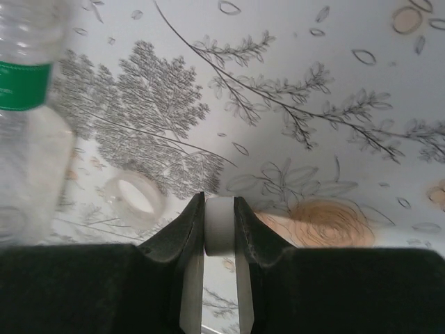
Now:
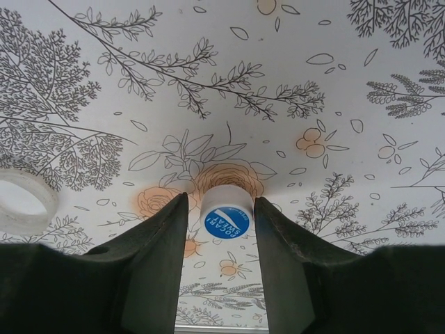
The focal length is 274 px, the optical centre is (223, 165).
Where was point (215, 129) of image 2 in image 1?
[321, 163]
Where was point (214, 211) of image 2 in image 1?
hidden
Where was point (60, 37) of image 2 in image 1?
[181, 64]
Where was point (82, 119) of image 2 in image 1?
[191, 137]
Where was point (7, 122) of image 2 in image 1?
[136, 133]
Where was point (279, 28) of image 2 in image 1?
[423, 50]
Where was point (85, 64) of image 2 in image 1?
[198, 88]
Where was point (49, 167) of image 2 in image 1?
[162, 175]
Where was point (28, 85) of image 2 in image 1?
[153, 105]
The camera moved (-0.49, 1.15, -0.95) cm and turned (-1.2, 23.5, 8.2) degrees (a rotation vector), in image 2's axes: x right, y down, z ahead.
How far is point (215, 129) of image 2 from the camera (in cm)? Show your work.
In image 1: (321, 163)
Lens distortion: small
With the camera's turn undone = (321, 163) rotated by (1.2, -23.5, -8.2) degrees = (203, 152)
Disparity in y = 152 − 129 = 23 px
Pixels from centre = 152 − 165 = -13 px
Depth = (focal length × move down − pixels from centre × move ahead) ÷ disparity = (274 × 1.15 − (-13) × (-0.95)) ÷ 23 = (315.1 − 12.35) ÷ 23 = 302.75 ÷ 23 = 13.2 cm
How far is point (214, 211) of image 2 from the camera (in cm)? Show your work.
In image 1: hidden, so can't triangulate
Depth ≈ 13.6 cm
